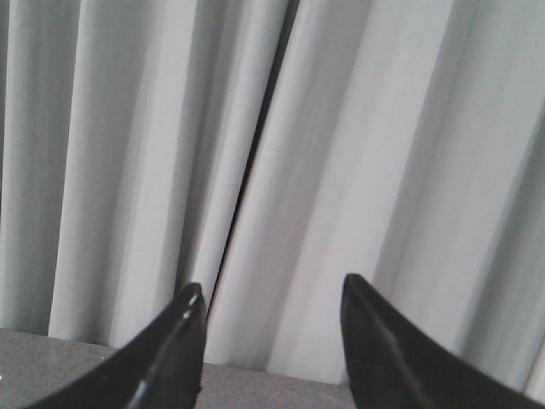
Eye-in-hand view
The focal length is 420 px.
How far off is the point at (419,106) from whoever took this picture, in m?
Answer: The camera is 0.572 metres from the point at (419,106).
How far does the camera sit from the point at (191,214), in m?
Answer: I'd say 0.639 metres.
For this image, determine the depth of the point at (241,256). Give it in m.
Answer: It's roughly 0.630 metres from the lens.
